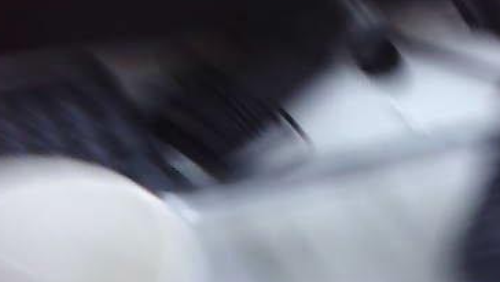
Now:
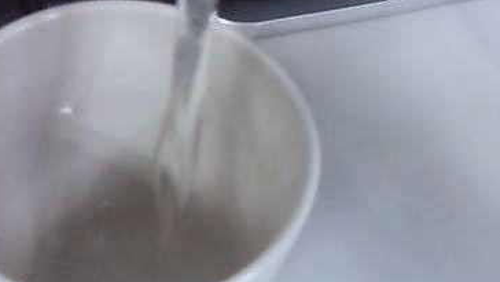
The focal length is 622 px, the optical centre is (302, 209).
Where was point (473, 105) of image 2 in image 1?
[399, 250]
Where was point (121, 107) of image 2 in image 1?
[44, 250]
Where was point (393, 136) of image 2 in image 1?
out of view
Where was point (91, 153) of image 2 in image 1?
out of view
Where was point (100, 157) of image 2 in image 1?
out of view
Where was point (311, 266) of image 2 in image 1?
out of view
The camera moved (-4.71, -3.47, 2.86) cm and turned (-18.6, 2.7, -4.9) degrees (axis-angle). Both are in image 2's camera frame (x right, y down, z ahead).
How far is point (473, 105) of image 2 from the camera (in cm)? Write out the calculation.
Match in image 1: (399, 250)
Lens distortion: small
Corrected for the turn = (399, 250) rotated by (18.6, -2.7, 4.9) degrees = (376, 52)
Parallax in x = 376 - 473 = -97 px
Pixels from centre = 376 - 302 = 74 px
Depth = (focal length × move right - pixels from centre × move ahead) / parallax = (622 × (-4.71) - 74 × 2.86) / (-97) = (-2929.62 - 211.64) / (-97) = -3141.26 / (-97) = 32.4 cm
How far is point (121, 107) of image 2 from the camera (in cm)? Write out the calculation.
Match in image 1: (44, 250)
Lens distortion: small
Corrected for the turn = (44, 250) rotated by (18.6, -2.7, 4.9) degrees = (4, 18)
Parallax in x = 4 - 121 = -117 px
Pixels from centre = 4 - 302 = -298 px
Depth = (focal length × move right - pixels from centre × move ahead) / parallax = (622 × (-4.71) - (-298) × 2.86) / (-117) = (-2929.62 - (-852.28)) / (-117) = -2077.34 / (-117) = 17.8 cm
